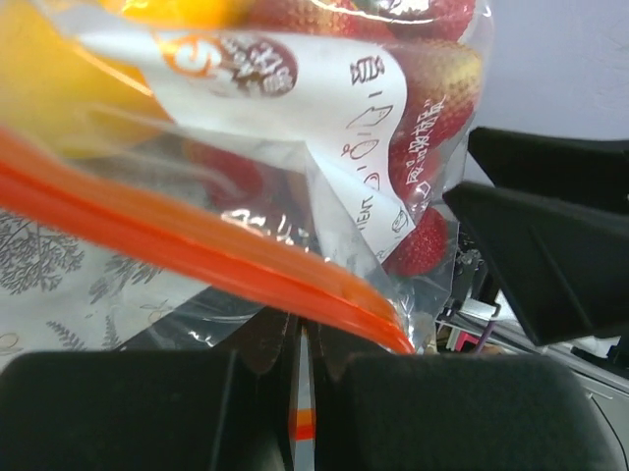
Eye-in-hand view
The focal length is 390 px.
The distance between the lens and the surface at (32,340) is 16.5 cm.
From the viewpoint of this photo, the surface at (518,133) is 21.0 cm away.
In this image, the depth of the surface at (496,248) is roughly 16.9 cm.
